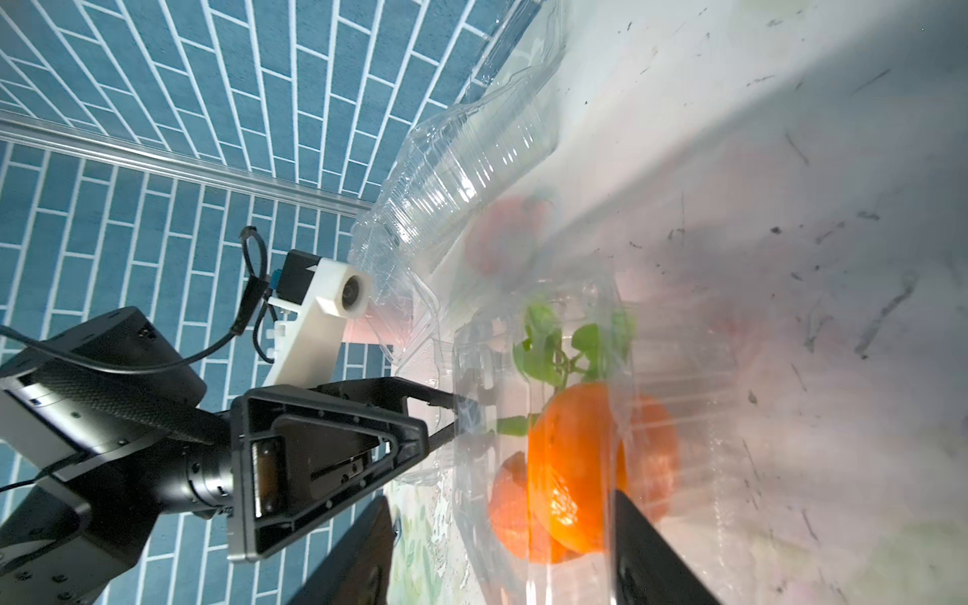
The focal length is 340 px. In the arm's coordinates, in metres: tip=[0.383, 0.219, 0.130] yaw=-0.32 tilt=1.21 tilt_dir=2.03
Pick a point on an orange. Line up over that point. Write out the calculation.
Orange: at (572, 471)
Spot straight below the gripper: (728, 474)
Error right in the picture ≈ -0.012 m
Error up in the picture ≈ 0.004 m
Picture right, in the arm's axes = (cos(yaw), sin(yaw)) = (cos(-0.32), sin(-0.32)) = (0.949, -0.315)
Picture up, in the arm's axes = (-sin(yaw), cos(yaw)) = (0.315, 0.949)
Move = error right × picture right + error up × picture up = -0.012 × (0.949, -0.315) + 0.004 × (0.315, 0.949) = (-0.010, 0.008) m
Goal = tip + move = (0.383, 0.219) + (-0.010, 0.008) = (0.373, 0.227) m
Length of the move = √((-0.010)² + 0.008²) = 0.013 m
Lined up before the move (within 0.02 m)? 0.013 < 0.02, so yes
